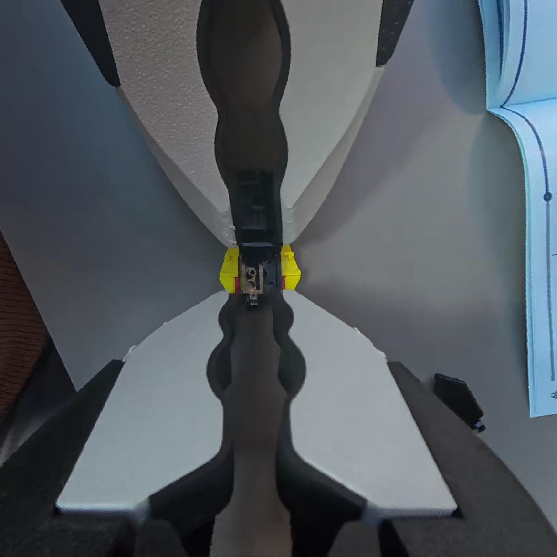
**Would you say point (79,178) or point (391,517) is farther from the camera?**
Out of point (79,178) and point (391,517), the one further from the camera is point (79,178).

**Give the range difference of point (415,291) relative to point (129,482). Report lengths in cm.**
Behind point (129,482), at a greater camera distance, sits point (415,291), by 10.2 centimetres.

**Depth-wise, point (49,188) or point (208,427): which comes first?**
Comparing point (49,188) with point (208,427), the nearer to the camera is point (208,427).

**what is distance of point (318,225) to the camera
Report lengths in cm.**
Looking through the camera, point (318,225) is about 16.2 centimetres away.

